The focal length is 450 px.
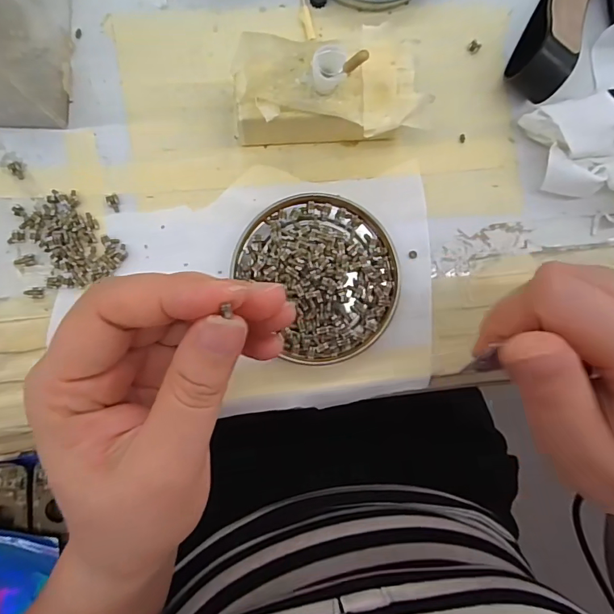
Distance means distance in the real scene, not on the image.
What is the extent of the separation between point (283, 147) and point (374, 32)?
0.213 ft

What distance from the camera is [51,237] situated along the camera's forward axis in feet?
0.68

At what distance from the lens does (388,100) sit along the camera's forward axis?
0.627ft

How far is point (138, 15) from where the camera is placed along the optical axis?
0.21m

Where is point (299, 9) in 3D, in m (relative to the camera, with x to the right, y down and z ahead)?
(-0.004, -0.152, 0.220)

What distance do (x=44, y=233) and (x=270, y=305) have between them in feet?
0.43

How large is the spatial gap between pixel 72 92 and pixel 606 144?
260 millimetres

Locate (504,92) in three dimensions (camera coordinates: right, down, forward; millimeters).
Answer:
(102, -113, 231)

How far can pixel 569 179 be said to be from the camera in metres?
0.22

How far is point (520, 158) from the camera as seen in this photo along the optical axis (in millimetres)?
231

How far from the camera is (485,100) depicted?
9.04 inches

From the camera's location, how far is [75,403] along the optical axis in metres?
0.14

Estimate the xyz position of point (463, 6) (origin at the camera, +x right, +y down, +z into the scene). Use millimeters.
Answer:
(82, -158, 229)

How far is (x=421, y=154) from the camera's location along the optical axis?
22.7 centimetres

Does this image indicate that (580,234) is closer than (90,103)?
No

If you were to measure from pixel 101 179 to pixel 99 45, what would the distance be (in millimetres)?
67

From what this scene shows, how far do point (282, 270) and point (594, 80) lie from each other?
193mm

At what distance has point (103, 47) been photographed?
212 mm

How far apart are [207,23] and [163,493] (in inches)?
8.46
